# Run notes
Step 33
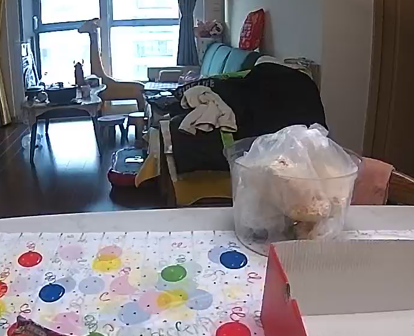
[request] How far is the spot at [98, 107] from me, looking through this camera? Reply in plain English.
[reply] It's roughly 367 centimetres from the lens.
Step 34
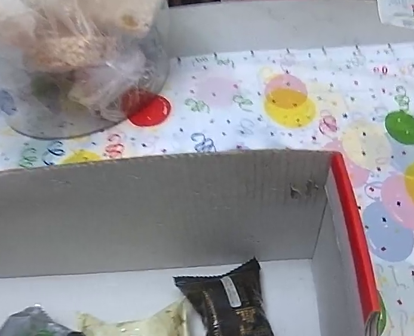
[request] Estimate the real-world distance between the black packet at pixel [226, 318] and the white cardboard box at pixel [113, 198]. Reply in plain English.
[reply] It comes to 9 centimetres.
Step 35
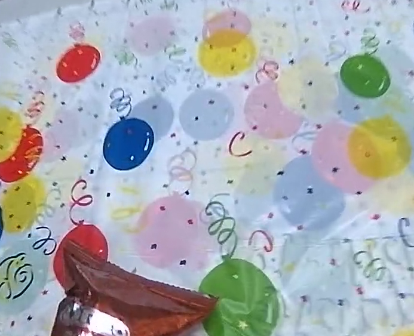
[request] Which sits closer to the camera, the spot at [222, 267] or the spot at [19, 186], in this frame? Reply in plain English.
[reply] The spot at [222, 267], I think.
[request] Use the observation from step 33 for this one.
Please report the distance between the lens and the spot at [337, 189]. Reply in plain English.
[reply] Around 66 centimetres.
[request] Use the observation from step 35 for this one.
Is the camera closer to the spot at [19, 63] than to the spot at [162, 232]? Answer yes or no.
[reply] no
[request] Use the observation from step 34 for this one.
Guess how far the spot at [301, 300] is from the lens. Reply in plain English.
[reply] I'd estimate 28 centimetres.
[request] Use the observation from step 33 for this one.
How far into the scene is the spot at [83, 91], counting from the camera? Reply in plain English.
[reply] The spot at [83, 91] sits about 382 centimetres away.
